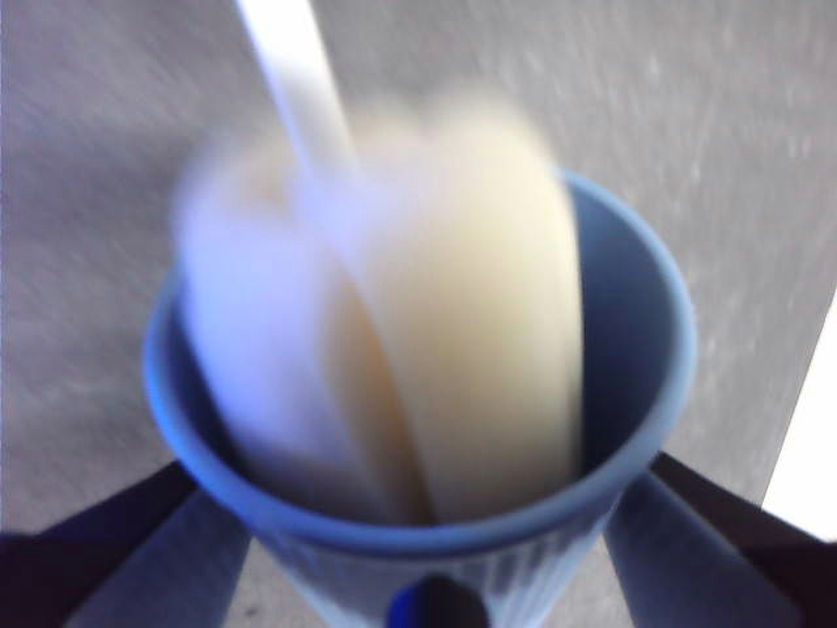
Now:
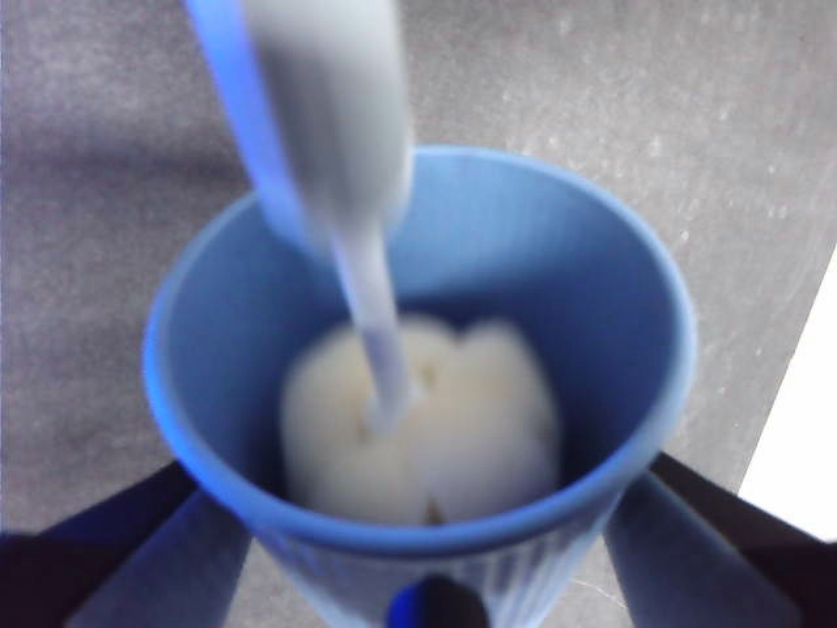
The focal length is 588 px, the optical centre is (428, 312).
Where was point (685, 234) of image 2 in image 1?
[696, 171]
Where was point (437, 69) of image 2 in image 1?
out of view
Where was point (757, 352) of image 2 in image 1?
[789, 302]
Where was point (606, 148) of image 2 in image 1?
[595, 70]
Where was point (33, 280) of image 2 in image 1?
out of view
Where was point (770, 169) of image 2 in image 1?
[788, 97]
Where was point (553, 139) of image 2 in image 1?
[533, 59]
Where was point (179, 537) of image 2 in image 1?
on the gripper
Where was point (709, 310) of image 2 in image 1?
[731, 256]
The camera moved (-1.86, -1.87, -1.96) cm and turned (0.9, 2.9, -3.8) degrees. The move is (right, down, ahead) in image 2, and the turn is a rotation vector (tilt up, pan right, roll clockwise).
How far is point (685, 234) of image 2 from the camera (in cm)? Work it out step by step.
Same point in image 1: (696, 171)
Lens distortion: small
With the camera's turn undone = (696, 171) rotated by (-0.9, -2.9, 3.8) degrees = (668, 200)
Parallax in y = 200 - 234 = -34 px
Pixels from centre = 200 - 312 = -112 px
Depth = (focal length · move down - pixels from centre · move ahead) / parallax = (588 · (-1.87) - (-112) · (-1.96)) / (-34) = (-1099.56 - 219.52) / (-34) = -1319.08 / (-34) = 38.8 cm
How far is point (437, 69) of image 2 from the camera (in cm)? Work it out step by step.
Same point in image 1: out of view, so can't triangulate
Estimated depth ≈ 20.4 cm
